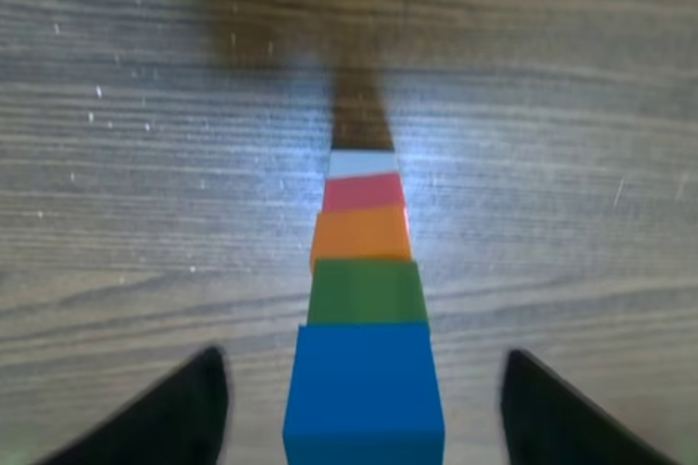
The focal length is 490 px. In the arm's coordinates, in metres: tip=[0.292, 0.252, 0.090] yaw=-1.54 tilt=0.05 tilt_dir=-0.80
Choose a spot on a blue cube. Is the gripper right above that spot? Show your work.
Blue cube: at (365, 388)
Going straight down, the gripper lands at: (368, 373)
Offset right in the image ~ -0.001 m
Offset up in the image ~ 0.009 m, after correcting for the viewing angle (in raw pixels, the point is below the landing spot)
Image right, in the arm's axes = (cos(yaw), sin(yaw)) = (cos(-1.54), sin(-1.54)) = (0.031, -1.000)
Image up, in the arm's axes = (-sin(yaw), cos(yaw)) = (1.000, 0.031)
Move = offset right * image right + offset up * image up = -0.001 * (0.031, -1.000) + 0.009 * (1.000, 0.031) = (0.009, 0.001) m
New position = tip + move = (0.292, 0.252) + (0.009, 0.001) = (0.301, 0.253) m
Length of the move = sqrt(0.009**2 + 0.001**2) = 0.009 m
Lined up (within 0.02 m)? 0.009 < 0.02, so yes
